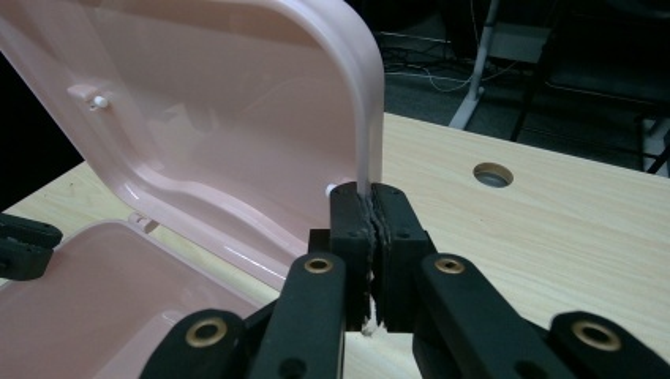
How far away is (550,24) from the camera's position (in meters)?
1.400

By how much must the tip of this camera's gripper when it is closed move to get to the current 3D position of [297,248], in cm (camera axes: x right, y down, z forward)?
(-2.9, 2.7, 7.9)

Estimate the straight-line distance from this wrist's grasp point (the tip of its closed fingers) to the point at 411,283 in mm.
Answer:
40

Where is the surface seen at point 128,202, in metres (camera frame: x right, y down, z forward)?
(-0.148, 0.010, 0.246)

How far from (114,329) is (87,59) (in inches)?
8.76

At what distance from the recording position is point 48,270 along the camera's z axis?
232 millimetres

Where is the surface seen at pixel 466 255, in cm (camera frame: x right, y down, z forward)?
(14.0, 7.0, 36.1)

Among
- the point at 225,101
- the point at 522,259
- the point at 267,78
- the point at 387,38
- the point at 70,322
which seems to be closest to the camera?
the point at 267,78

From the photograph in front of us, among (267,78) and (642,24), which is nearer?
(267,78)

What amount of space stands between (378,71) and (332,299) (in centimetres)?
6.2

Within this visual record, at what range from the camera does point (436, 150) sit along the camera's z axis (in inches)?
19.26

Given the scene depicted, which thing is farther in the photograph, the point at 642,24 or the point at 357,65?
the point at 642,24

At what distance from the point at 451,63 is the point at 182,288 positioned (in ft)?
6.891

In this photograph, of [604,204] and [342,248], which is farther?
[604,204]

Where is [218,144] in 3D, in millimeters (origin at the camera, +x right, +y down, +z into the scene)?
(-64, -25, 191)

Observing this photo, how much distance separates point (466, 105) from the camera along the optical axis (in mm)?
1658

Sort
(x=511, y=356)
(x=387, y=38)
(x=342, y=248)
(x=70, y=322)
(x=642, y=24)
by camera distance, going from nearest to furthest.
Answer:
(x=511, y=356) → (x=342, y=248) → (x=70, y=322) → (x=642, y=24) → (x=387, y=38)

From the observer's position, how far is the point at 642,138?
144.1 cm

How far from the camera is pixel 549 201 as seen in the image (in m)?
0.409

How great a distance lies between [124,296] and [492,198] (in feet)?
1.312

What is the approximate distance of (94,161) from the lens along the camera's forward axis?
0.751 ft

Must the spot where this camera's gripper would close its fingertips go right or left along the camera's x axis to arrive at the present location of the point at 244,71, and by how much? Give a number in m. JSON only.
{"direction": "left", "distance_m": 0.047}

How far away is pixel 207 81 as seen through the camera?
166mm

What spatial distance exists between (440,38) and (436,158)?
189.9 centimetres

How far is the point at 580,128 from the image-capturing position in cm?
153.1

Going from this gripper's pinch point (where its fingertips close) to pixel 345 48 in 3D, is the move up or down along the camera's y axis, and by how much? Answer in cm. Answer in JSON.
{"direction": "up", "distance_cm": 4.1}

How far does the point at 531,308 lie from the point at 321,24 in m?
0.335
